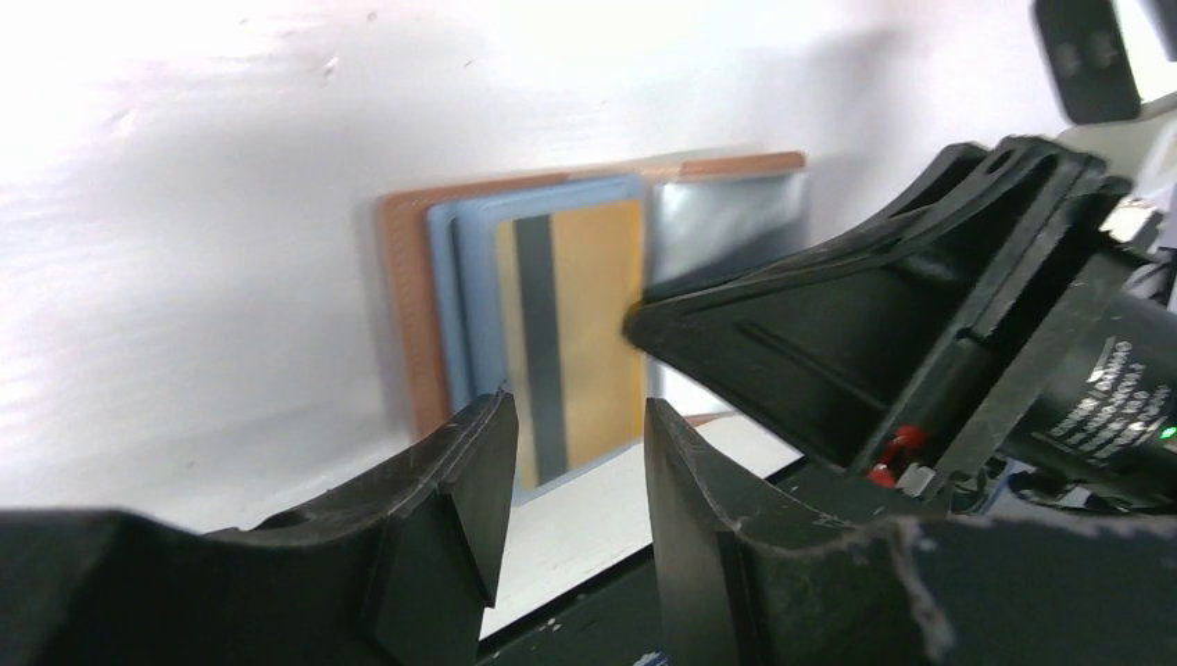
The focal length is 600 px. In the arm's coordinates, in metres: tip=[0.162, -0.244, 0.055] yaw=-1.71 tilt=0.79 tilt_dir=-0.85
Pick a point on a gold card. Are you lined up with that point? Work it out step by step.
Gold card: at (600, 319)
Spot straight below the gripper: (505, 357)
Error right in the image ≈ 0.034 m
Error up in the image ≈ 0.007 m
Image right, in the arm's axes = (cos(yaw), sin(yaw)) = (cos(-1.71), sin(-1.71)) = (-0.139, -0.990)
Image up, in the arm's axes = (-sin(yaw), cos(yaw)) = (0.990, -0.139)
Move = error right × image right + error up × image up = 0.034 × (-0.139, -0.990) + 0.007 × (0.990, -0.139) = (0.002, -0.035) m
New position = tip + move = (0.162, -0.244) + (0.002, -0.035) = (0.164, -0.279) m
Distance to move = √(0.002² + (-0.035)²) = 0.035 m
Lined up (within 0.02 m)? 0.035 ≥ 0.02, so no
